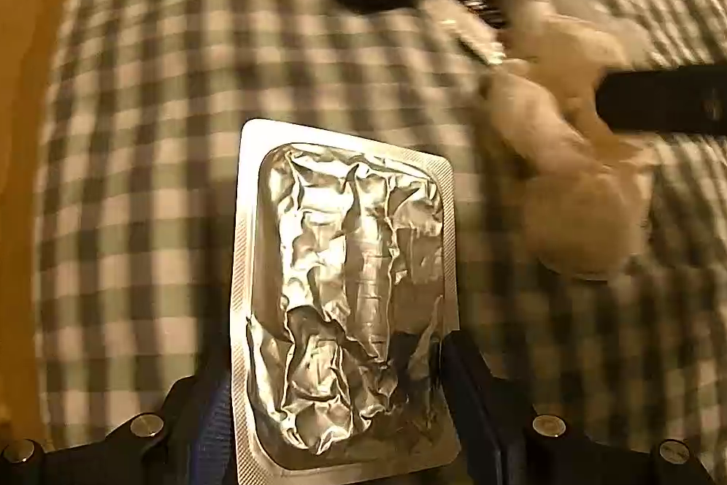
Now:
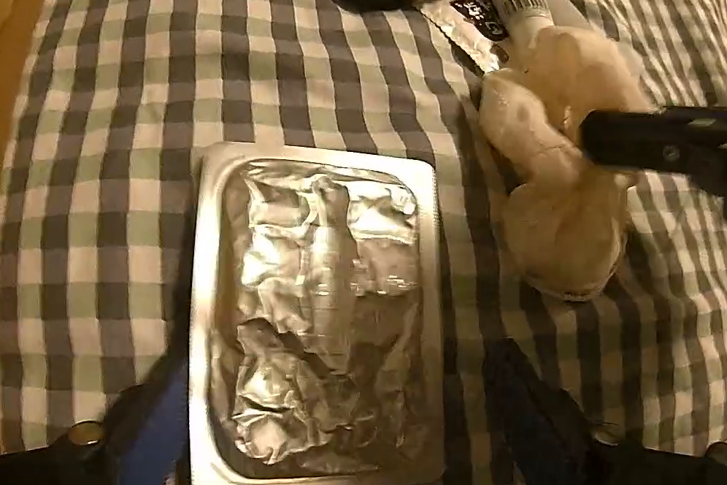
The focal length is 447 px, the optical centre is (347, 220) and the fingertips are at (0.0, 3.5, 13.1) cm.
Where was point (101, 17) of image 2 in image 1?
[117, 41]
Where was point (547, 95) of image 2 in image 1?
[553, 78]
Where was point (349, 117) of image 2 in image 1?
[363, 117]
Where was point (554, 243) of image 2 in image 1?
[569, 224]
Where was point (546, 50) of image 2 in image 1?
[549, 34]
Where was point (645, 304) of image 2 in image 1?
[663, 277]
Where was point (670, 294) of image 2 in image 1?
[687, 266]
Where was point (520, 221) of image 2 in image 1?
[536, 204]
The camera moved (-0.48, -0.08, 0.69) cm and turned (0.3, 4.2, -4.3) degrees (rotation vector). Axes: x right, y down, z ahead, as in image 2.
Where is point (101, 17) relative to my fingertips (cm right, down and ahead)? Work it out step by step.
Same point in image 1: (117, 41)
Lens distortion: too large to triangulate
Depth by eye: about 14.9 cm
Right of the camera: about -10.0 cm
Down from the camera: about -8.3 cm
From the fingertips = (right, down, depth) - fingertips = (-10.0, -8.3, 14.9) - (0.0, 3.5, 13.1) = (-10.0, -11.8, 1.8) cm
If I closed now, would that point be between the fingertips? no
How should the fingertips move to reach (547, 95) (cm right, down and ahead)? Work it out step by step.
Same point in image 1: (553, 78)
Lens distortion: too large to triangulate
Depth by eye: about 15.0 cm
Right of the camera: about 7.5 cm
Down from the camera: about -4.7 cm
From the fingertips = (right, down, depth) - fingertips = (7.5, -4.7, 15.0) - (0.0, 3.5, 13.1) = (7.5, -8.2, 1.9) cm
If I closed now, would that point be between the fingertips? no
